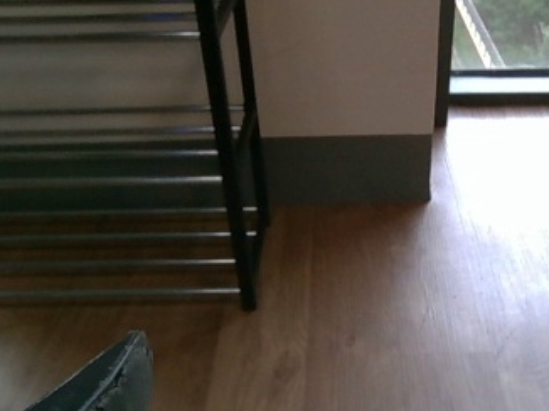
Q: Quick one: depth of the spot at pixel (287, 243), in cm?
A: 98.7 cm
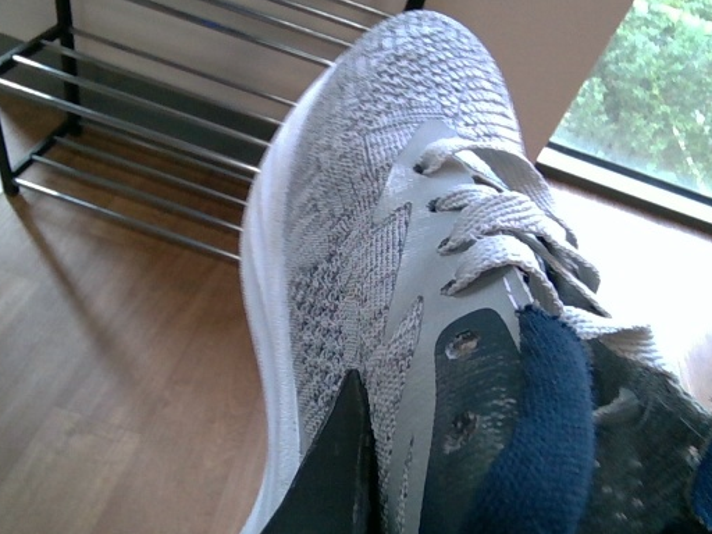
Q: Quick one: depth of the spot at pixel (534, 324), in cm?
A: 7.7 cm
